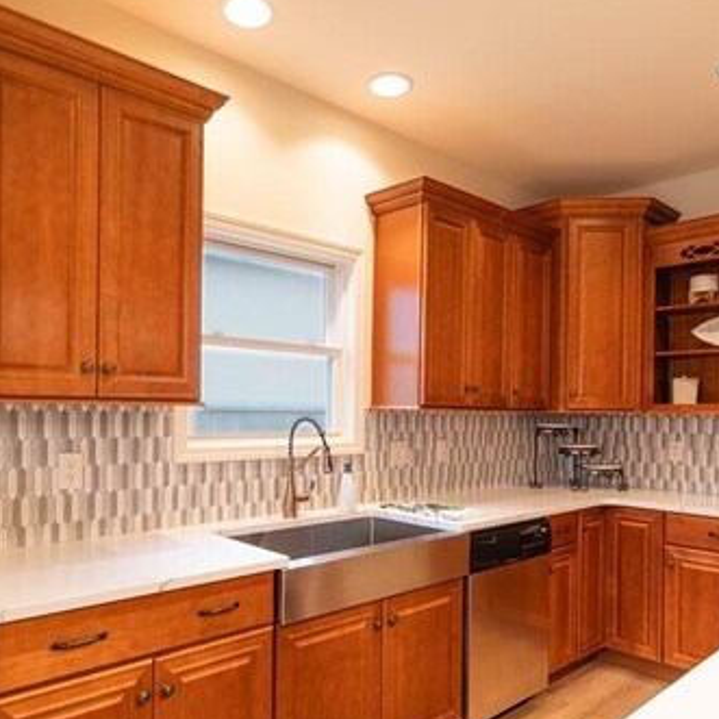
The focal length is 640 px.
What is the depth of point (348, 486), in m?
2.822
